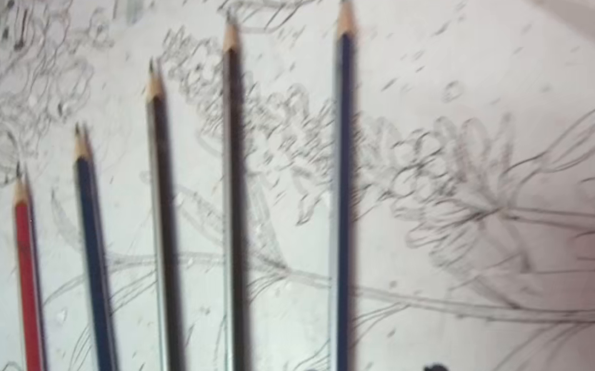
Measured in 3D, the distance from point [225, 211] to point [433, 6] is 4.2 in.
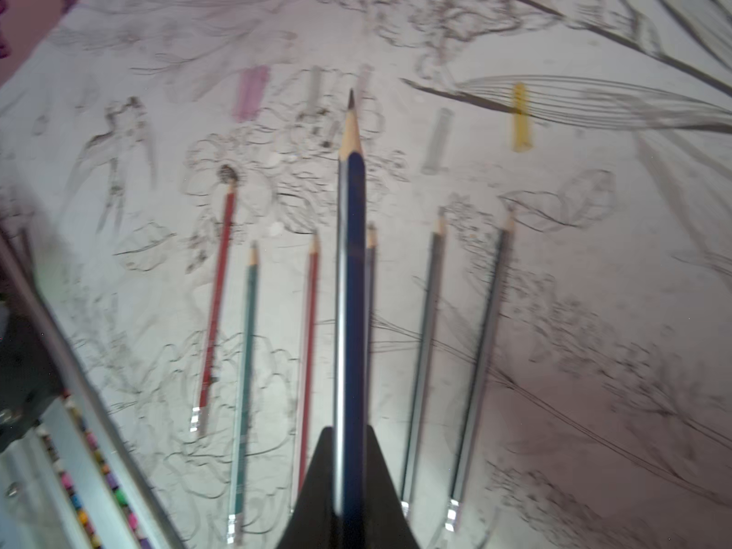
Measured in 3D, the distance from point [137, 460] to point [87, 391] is 2.7 in.
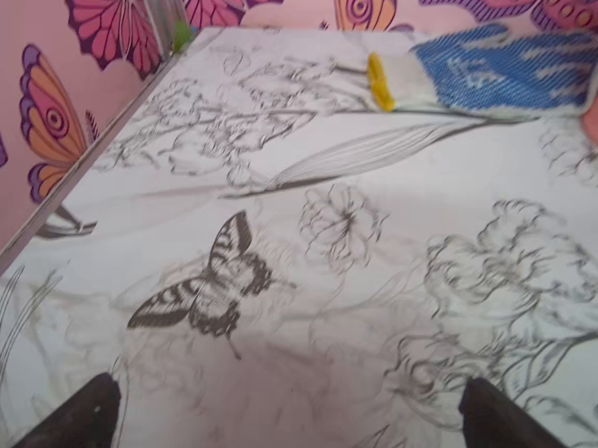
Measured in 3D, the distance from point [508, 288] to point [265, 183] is 6.3 in.
